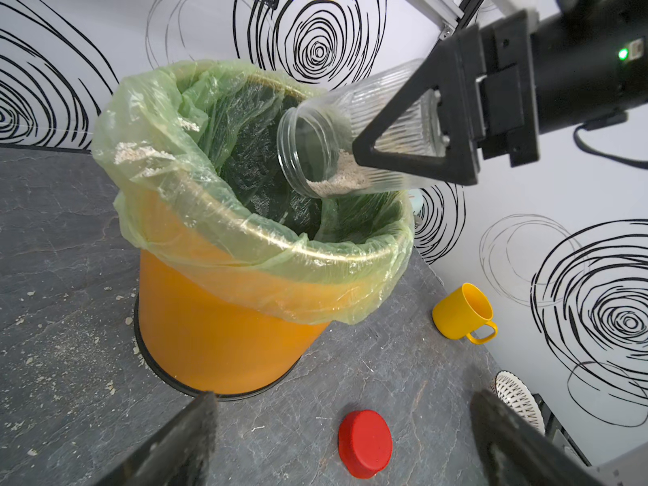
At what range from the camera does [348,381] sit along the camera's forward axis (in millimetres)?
415

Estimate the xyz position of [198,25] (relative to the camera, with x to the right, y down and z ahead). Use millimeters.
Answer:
(-194, -318, 445)

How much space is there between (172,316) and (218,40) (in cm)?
44.0

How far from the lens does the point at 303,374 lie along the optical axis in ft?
1.289

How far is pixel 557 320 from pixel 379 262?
1.986 feet

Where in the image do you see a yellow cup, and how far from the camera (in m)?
[460, 310], 0.521 m

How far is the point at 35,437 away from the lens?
0.849 ft

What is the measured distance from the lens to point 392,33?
0.593 metres

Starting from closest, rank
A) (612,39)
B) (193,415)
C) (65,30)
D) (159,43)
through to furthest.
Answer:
1. (193,415)
2. (612,39)
3. (65,30)
4. (159,43)

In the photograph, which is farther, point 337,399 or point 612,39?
point 337,399

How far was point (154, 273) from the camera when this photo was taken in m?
0.230

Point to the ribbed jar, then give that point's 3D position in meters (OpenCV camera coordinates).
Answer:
(337, 114), at (0.010, -0.087, 0.197)

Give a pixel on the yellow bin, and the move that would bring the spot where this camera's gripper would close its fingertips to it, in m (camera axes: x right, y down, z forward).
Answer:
[218,328], offset (-0.093, 0.014, 0.136)

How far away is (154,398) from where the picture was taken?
0.309m

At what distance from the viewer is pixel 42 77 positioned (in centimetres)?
41.2

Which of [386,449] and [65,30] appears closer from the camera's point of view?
[386,449]

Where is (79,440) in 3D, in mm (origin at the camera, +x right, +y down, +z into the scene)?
(-225, 172, 268)

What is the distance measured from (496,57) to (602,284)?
0.609 meters

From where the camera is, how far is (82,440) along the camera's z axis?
0.269m

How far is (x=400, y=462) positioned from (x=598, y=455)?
1.644 feet
